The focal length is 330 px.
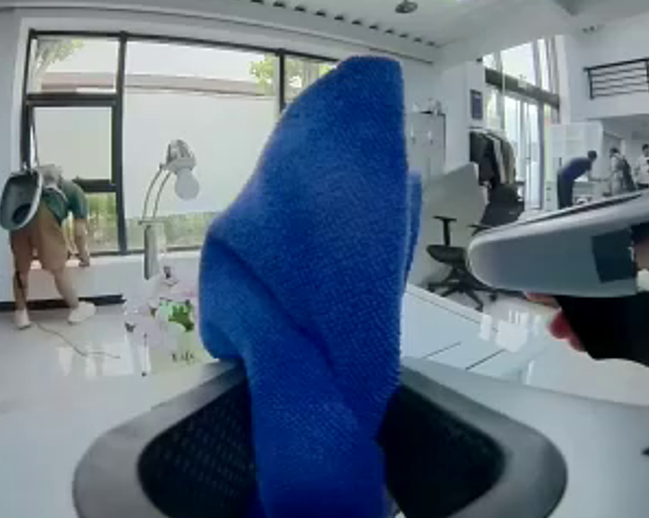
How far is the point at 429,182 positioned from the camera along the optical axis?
358.5 centimetres

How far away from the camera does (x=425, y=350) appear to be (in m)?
0.654

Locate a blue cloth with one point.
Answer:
(322, 296)

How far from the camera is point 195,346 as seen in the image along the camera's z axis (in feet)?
1.804

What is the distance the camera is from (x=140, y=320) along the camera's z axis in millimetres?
516

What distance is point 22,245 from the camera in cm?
184.3
